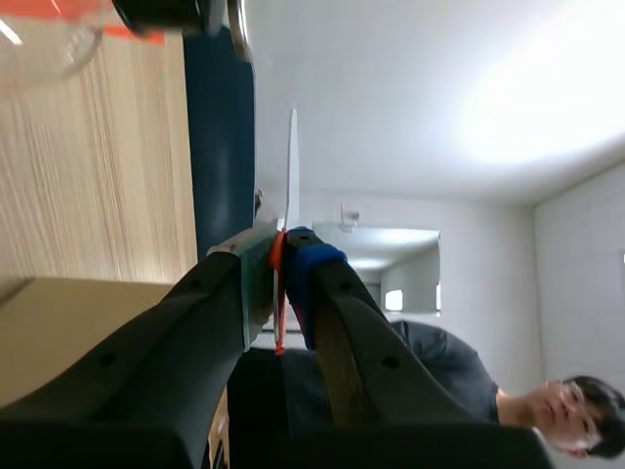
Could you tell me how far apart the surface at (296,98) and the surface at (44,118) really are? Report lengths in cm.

About 156.5 centimetres

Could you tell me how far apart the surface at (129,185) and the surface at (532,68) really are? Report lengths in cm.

About 156.0 centimetres

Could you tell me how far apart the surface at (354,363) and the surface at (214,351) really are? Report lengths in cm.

About 3.6 centimetres

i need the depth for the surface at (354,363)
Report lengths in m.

About 0.068 metres

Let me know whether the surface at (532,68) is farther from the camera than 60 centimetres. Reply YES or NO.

YES

